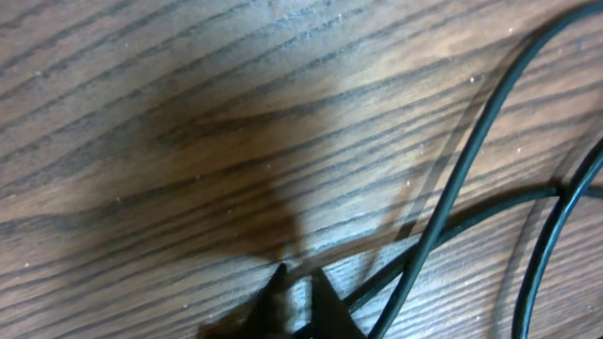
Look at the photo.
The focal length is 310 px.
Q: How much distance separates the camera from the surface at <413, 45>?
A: ~92 millimetres
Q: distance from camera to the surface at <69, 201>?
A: ~91 millimetres
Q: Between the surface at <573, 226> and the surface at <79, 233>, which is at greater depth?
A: the surface at <573, 226>
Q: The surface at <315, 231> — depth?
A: ~103 millimetres
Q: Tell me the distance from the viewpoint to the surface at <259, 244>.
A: ~102 millimetres
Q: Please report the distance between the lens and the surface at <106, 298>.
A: ~100 millimetres
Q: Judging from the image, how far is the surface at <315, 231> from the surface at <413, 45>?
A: ~65 millimetres
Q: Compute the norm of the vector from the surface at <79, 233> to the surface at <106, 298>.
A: ~24 millimetres
